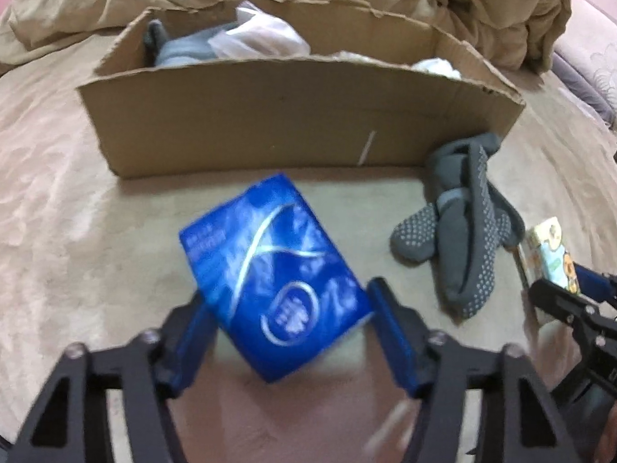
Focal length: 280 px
Looking at the blue plastic-wrapped tissue pack seen at <272, 278>, how wide is it?
Roughly 5.4 centimetres

Give me the range from the camera to the open brown cardboard box seen at <295, 115>.
Roughly 12.0 centimetres

What's the range from the camera to the blue plastic-wrapped tissue pack seen at <272, 278>?
Roughly 10.1 centimetres

